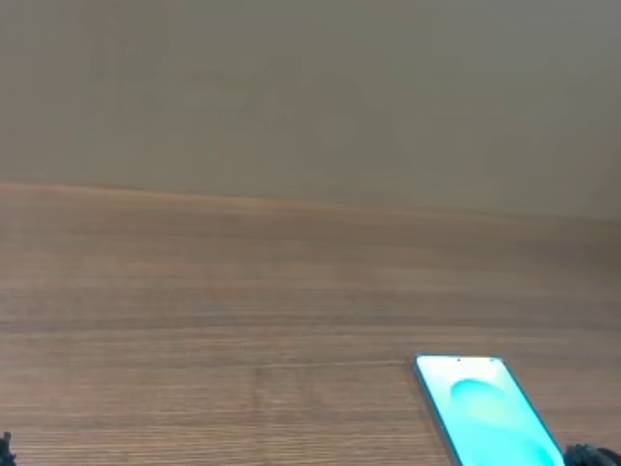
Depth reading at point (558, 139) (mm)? 694
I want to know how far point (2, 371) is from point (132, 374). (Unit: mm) 77
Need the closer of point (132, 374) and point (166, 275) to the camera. point (132, 374)
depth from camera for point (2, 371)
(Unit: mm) 349
